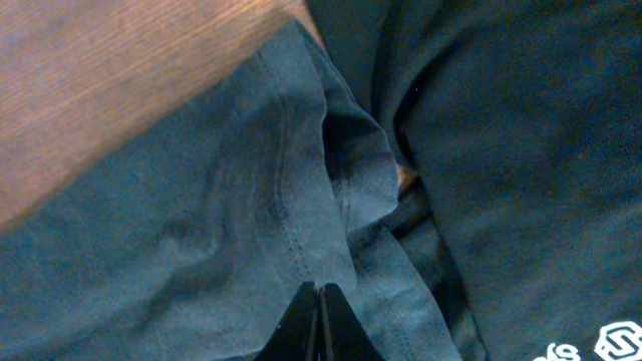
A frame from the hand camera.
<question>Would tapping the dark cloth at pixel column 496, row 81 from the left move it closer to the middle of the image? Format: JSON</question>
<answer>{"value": "no"}</answer>
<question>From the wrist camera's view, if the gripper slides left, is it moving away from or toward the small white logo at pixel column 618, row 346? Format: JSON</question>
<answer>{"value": "away from"}</answer>
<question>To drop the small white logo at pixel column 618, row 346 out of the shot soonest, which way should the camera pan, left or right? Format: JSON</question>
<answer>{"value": "left"}</answer>
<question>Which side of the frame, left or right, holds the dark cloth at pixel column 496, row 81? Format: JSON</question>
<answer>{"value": "right"}</answer>
